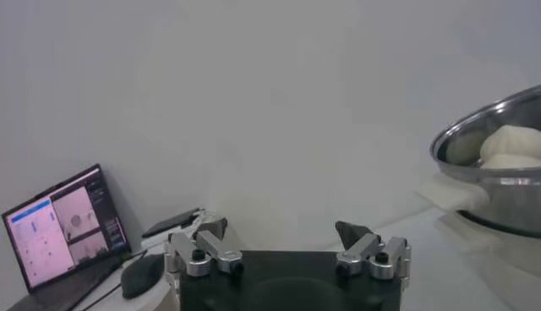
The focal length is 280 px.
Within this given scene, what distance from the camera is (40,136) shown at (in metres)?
0.754

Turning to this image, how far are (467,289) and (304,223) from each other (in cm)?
35.2

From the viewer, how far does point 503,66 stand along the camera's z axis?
0.568 metres

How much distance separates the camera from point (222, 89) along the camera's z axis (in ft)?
2.164

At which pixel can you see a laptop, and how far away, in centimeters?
(64, 226), 76.0 centimeters

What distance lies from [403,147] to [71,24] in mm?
859

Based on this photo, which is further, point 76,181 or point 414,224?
point 76,181

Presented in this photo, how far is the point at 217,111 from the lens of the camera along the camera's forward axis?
671 mm

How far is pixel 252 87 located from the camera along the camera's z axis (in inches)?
25.58

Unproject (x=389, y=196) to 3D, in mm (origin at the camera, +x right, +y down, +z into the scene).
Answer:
(277, 94, 655)

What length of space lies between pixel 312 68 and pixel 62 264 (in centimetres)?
85.2

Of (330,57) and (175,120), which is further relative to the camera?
(175,120)

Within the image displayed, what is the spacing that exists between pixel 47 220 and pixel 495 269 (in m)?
1.003

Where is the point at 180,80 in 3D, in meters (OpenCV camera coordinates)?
(-0.221, -0.184, 0.671)

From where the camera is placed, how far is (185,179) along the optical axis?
0.717 metres

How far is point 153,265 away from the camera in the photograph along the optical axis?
0.475 metres

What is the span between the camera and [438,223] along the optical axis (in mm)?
383

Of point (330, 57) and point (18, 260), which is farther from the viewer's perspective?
point (18, 260)
